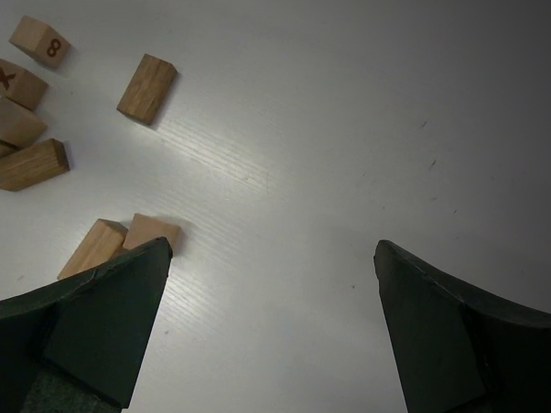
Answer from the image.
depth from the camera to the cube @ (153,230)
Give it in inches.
about 11.5 in
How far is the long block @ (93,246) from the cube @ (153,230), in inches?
about 2.0 in
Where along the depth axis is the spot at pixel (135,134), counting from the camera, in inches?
about 13.2 in
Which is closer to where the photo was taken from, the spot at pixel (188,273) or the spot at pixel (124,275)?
the spot at pixel (124,275)
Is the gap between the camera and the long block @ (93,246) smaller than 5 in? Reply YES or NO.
NO
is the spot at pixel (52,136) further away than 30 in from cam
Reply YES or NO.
NO
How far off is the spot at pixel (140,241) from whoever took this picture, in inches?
about 11.5 in
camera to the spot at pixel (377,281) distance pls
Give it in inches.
about 11.5 in
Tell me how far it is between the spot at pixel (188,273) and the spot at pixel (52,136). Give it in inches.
about 7.5 in
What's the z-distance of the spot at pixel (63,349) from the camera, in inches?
about 3.2 in
